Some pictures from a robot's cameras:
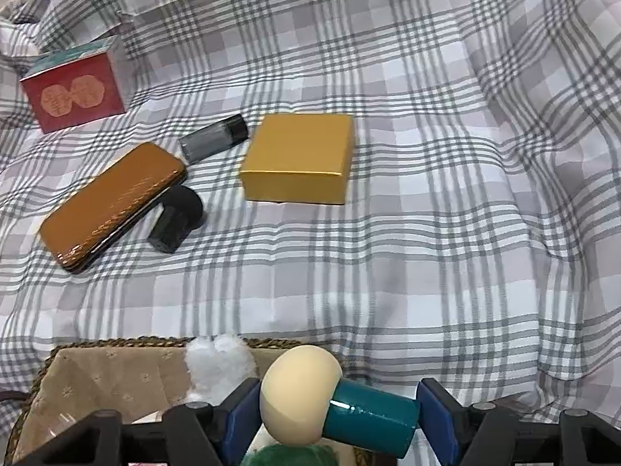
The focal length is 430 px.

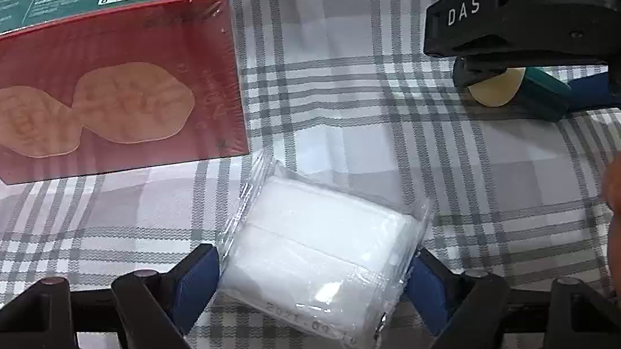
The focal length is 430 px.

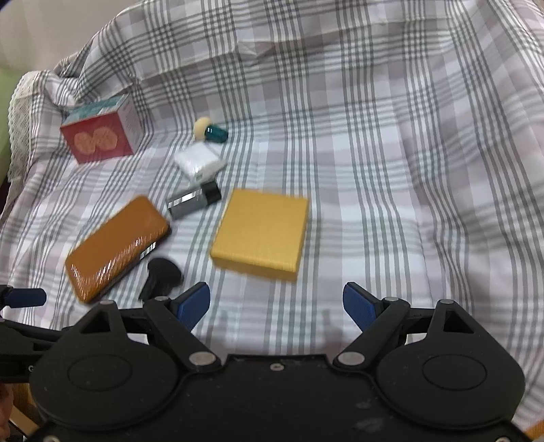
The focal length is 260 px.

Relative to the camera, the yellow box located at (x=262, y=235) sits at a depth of 0.24 m.
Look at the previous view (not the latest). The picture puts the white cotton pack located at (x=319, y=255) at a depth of 0.14 m.
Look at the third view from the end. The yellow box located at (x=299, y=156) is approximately 0.09 m in width.
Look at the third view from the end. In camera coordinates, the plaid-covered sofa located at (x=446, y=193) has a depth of 0.34 m.
